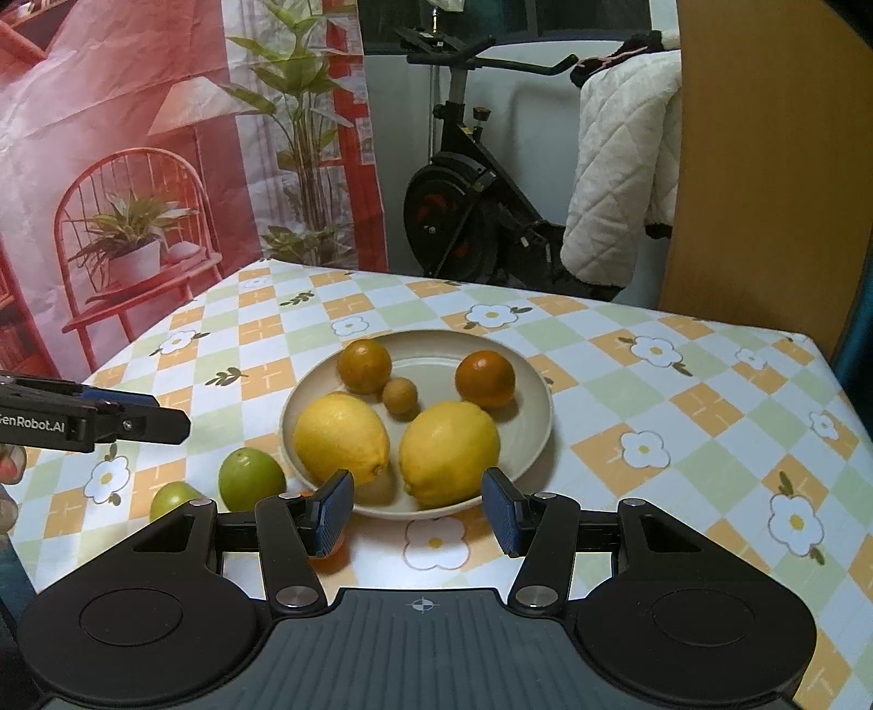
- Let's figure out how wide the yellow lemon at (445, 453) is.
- 2 inches.
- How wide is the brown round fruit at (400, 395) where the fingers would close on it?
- 1 inch.
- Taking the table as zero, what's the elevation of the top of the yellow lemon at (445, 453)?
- 2 inches.
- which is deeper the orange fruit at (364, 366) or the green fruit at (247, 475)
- The orange fruit.
